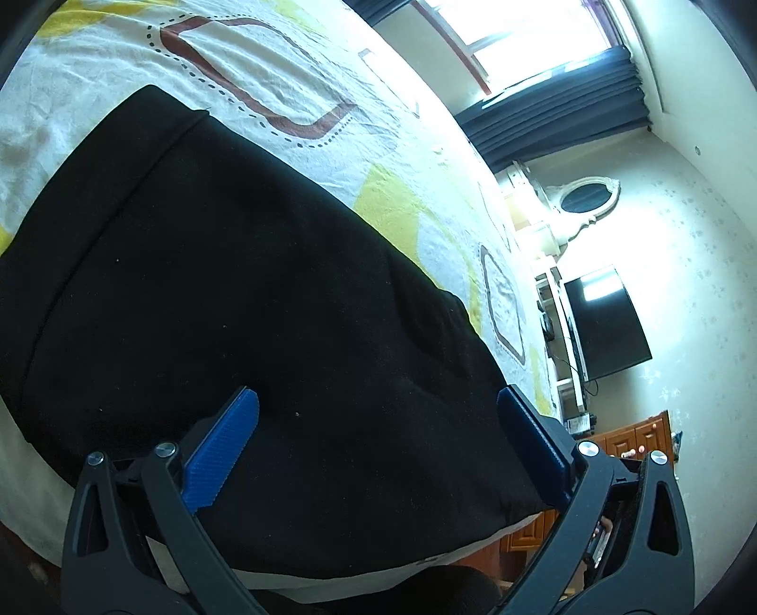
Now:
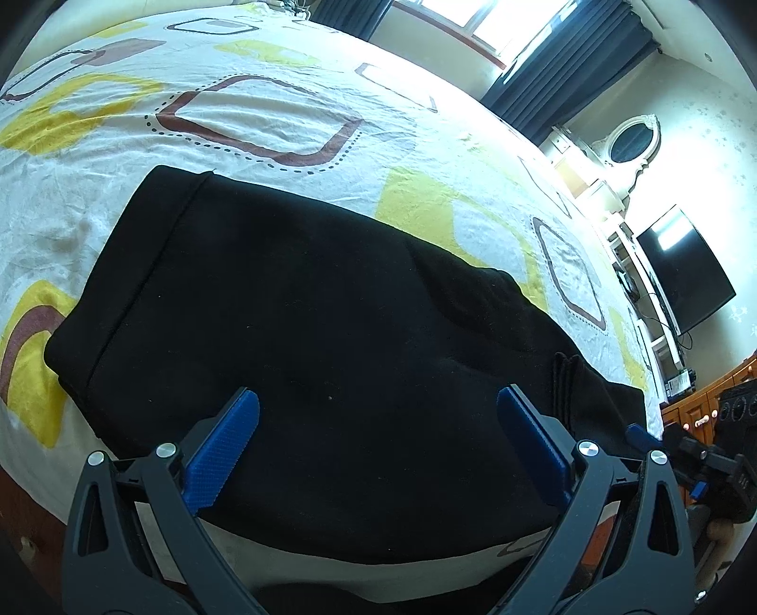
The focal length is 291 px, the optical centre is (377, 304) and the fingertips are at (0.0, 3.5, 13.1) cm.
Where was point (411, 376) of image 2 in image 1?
[377, 392]
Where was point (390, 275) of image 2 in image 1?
[368, 281]
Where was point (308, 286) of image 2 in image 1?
[289, 276]
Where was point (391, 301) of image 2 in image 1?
[366, 309]
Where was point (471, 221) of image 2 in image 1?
[432, 237]
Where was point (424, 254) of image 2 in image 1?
[398, 267]
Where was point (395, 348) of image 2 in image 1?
[365, 361]
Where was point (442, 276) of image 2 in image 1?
[410, 293]
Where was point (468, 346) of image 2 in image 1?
[422, 366]
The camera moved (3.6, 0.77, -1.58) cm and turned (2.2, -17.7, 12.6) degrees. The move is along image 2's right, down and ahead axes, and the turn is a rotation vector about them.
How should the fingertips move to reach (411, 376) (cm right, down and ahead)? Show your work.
Same point in image 1: (377, 392)
Lens distortion: small
Corrected for the turn = (377, 392) rotated by (-2.2, 17.7, -12.6) degrees = (492, 397)
Parallax in x = 492 - 411 = 81 px
Pixels from centre = 492 - 377 = 115 px
Depth = (focal length * move right - pixels from centre * move ahead) / parallax = (291 * 3.6 - 115 * (-1.58)) / 81 = (1047.6 - (-181.7)) / 81 = 1229.3 / 81 = 15.2 cm
Right of the camera = (x - centre x) * depth / focal length = (411 - 377) * 15.2 / 291 = 1.8 cm
Down from the camera = (y - centre y) * depth / focal length = (376 - 304) * 15.2 / 291 = 3.8 cm
From the fingertips = (right, down, depth) - fingertips = (1.8, 3.8, 15.2) - (0.0, 3.5, 13.1) = (1.8, 0.3, 2.1) cm
Is that point where the fingertips would close? no
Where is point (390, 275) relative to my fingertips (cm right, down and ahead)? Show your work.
Same point in image 1: (368, 281)
Lens distortion: small
Corrected for the turn = (368, 281) rotated by (-2.2, 17.7, -12.6) degrees = (455, 284)
Parallax in x = 455 - 390 = 65 px
Pixels from centre = 455 - 377 = 78 px
Depth = (focal length * move right - pixels from centre * move ahead) / parallax = (291 * 3.6 - 78 * (-1.58)) / 65 = (1047.6 - (-123.24)) / 65 = 1170.84 / 65 = 18.0 cm
Right of the camera = (x - centre x) * depth / focal length = (390 - 377) * 18.0 / 291 = 0.8 cm
Down from the camera = (y - centre y) * depth / focal length = (275 - 304) * 18.0 / 291 = -1.8 cm
From the fingertips = (right, down, depth) - fingertips = (0.8, -1.8, 18.0) - (0.0, 3.5, 13.1) = (0.8, -5.3, 4.9) cm
Is that point where the fingertips would close? no
